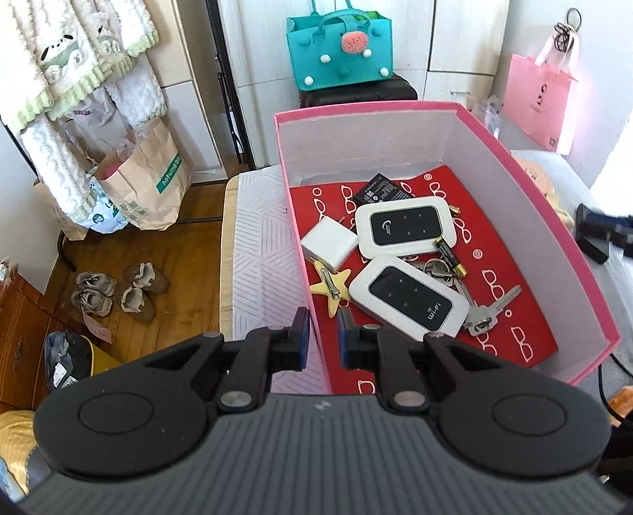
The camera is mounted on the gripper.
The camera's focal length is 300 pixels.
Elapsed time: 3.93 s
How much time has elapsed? The elapsed time is 3.93 s.
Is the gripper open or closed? Partly open
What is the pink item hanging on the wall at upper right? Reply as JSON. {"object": "bag"}
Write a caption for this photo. A black gripper faces an open pink-edged box holding keys and small gadgets in a cluttered room.
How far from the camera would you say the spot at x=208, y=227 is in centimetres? The depth is 119.7 centimetres.
